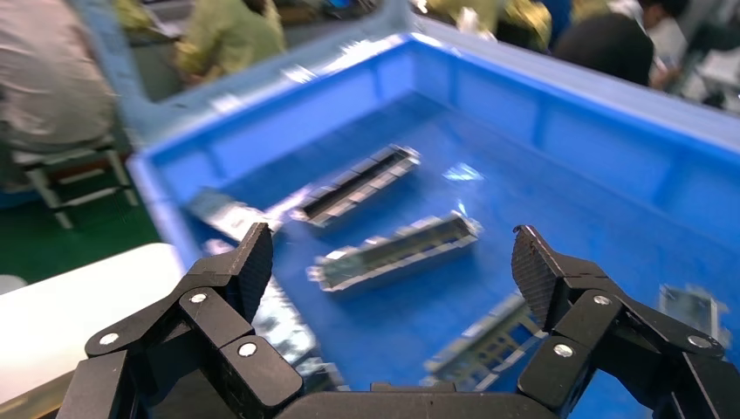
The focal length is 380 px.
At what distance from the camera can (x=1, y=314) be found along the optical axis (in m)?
0.601

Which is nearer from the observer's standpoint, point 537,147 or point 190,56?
point 537,147

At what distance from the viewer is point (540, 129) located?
0.356 meters

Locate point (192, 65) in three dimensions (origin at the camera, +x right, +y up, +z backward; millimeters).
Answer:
(-951, 785, -1992)

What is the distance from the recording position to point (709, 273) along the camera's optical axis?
0.849 feet

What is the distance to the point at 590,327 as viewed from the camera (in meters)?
0.089

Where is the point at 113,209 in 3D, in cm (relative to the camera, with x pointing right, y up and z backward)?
(-138.7, 2.6, -202.1)

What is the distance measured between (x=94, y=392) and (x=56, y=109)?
6.655ft

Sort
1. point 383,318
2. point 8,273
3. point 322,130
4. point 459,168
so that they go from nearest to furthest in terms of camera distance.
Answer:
point 383,318, point 459,168, point 322,130, point 8,273

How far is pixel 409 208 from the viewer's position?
1.120 feet

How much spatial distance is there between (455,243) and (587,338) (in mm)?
205

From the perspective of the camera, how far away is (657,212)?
0.299m

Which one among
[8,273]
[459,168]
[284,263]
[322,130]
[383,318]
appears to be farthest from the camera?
[8,273]

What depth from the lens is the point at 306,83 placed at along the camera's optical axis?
1.338 feet

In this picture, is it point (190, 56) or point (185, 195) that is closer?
point (185, 195)

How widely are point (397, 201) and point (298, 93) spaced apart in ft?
0.541

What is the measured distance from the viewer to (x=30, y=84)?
1.507m

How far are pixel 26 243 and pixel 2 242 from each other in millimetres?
114

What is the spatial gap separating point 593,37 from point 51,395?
1775 mm

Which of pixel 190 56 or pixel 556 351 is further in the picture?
pixel 190 56

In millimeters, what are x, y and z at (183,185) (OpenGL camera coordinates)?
(-189, 28, -380)

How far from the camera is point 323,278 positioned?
27.8 cm

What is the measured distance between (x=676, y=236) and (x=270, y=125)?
376 mm
